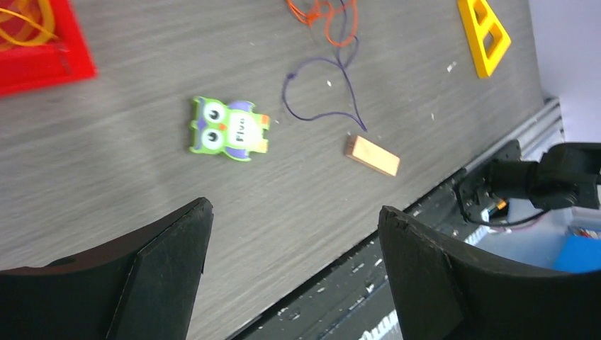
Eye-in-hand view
* **camera-nearest of pixel (335, 203) and pixel (25, 220):** pixel (25, 220)
* **pixel (146, 112) to pixel (25, 220) straight line (cm):** 11.4
* **pixel (280, 262) depth from viewpoint (cm):** 32.1
